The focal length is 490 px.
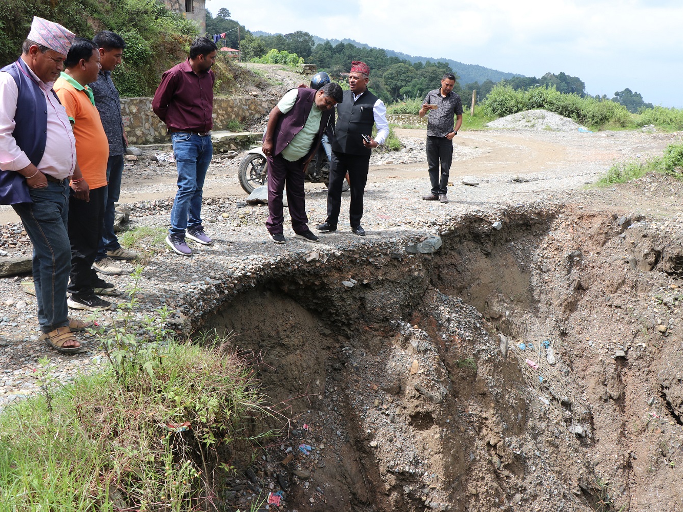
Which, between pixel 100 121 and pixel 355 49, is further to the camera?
pixel 355 49

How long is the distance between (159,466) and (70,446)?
0.43 meters

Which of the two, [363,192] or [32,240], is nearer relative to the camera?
[32,240]

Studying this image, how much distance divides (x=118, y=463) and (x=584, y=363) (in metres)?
5.54

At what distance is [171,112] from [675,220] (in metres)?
6.25

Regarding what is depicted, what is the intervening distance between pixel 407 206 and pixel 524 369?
8.52 ft

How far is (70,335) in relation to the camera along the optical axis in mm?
3129

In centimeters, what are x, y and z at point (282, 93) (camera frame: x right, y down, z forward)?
(-207, -568, 1697)

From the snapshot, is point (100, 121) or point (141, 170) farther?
point (141, 170)

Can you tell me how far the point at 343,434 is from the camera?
440 centimetres

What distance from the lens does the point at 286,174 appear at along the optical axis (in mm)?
4806

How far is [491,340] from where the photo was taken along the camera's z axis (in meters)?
5.29

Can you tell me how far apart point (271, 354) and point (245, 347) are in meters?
0.28

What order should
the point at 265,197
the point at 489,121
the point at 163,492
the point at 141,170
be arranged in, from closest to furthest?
1. the point at 163,492
2. the point at 265,197
3. the point at 141,170
4. the point at 489,121

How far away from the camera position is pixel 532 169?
1072 cm

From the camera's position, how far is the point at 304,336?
15.3 ft

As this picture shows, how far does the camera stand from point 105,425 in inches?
98.6

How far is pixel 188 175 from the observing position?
4.50 meters

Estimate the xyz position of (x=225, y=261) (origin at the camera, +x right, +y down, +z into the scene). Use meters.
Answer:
(-1.07, 0.05, 4.49)

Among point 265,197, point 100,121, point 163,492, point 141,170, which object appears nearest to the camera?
point 163,492

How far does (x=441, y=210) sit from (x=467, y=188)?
7.04 ft

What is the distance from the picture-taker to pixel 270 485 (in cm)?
353

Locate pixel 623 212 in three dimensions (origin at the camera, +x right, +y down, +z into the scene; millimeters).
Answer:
(3813, -594, 6508)
